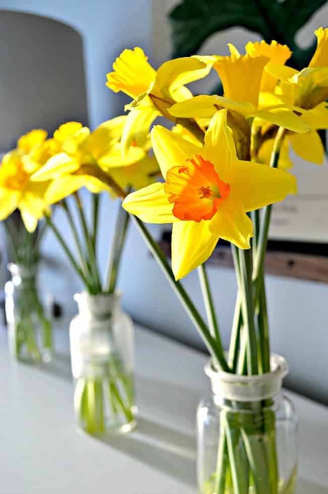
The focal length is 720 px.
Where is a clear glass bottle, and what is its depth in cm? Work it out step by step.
Position in the image: (103, 364)
Edge pixels: (98, 295), (108, 433)
Apparent size = √((108 - 98)² + (433 - 295)²) = 138 px
Actual size ≈ 12.0 cm
Depth = focal length × actual size / apparent size = 720 × 12.0 / 138 = 62.6 cm
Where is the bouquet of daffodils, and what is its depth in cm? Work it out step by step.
Position in the image: (227, 204)
Edge pixels: (220, 56), (241, 491)
Apparent size = √((241 - 220)² + (491 - 56)²) = 436 px
Actual size ≈ 23.7 cm
Depth = focal length × actual size / apparent size = 720 × 23.7 / 436 = 39.1 cm
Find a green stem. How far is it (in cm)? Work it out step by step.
Position in the image: (266, 213)
Edge pixels: (256, 281), (280, 128)
Apparent size = √((280 - 256)² + (281 - 128)²) = 155 px
Actual size ≈ 9.2 cm
Depth = focal length × actual size / apparent size = 720 × 9.2 / 155 = 42.7 cm
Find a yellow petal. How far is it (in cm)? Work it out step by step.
Position in the image: (208, 106)
Edge pixels: (169, 108), (253, 105)
Apparent size = √((253 - 169)² + (108 - 105)²) = 84 px
Actual size ≈ 4.4 cm
Depth = focal length × actual size / apparent size = 720 × 4.4 / 84 = 37.7 cm
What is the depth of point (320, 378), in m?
0.639
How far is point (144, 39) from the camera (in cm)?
83.4
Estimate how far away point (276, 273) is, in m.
0.663
